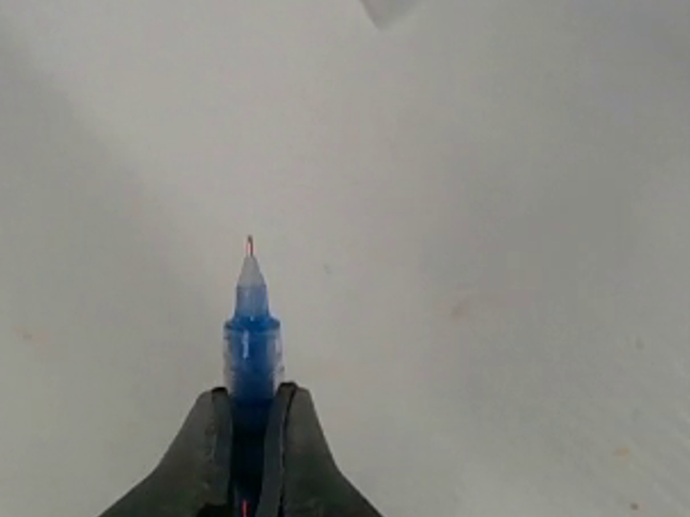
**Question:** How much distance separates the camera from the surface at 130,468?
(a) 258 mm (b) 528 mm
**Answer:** a

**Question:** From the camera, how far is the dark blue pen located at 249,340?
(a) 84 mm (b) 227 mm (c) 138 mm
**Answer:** c

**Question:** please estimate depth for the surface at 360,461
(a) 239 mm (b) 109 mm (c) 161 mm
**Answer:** a

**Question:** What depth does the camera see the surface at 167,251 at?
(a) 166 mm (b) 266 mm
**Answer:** b

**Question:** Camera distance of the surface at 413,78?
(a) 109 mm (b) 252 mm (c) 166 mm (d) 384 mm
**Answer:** b

